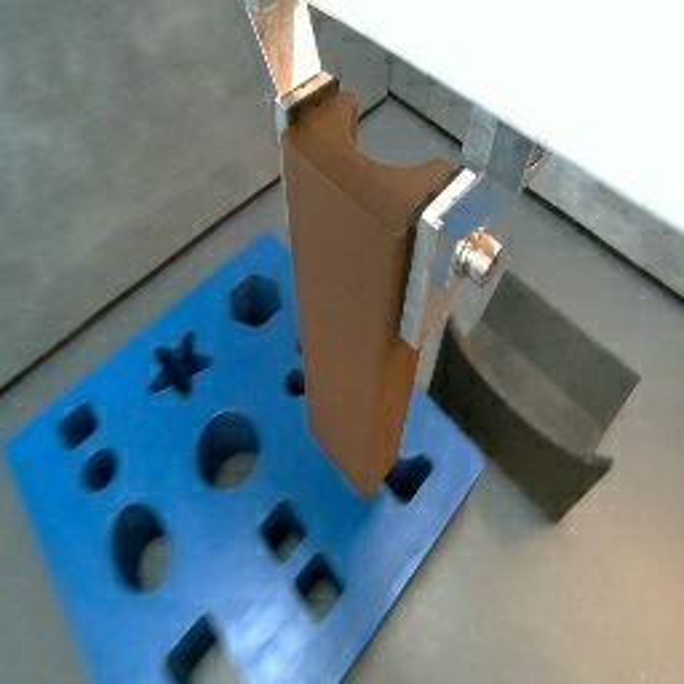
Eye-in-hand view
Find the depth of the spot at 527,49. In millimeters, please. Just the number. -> 67
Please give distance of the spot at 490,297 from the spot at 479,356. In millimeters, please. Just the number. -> 61
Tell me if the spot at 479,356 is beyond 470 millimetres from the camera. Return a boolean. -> False
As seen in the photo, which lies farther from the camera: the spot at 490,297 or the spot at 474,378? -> spot at 490,297
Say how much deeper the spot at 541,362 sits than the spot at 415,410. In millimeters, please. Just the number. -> 66
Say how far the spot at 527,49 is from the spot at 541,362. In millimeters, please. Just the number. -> 322
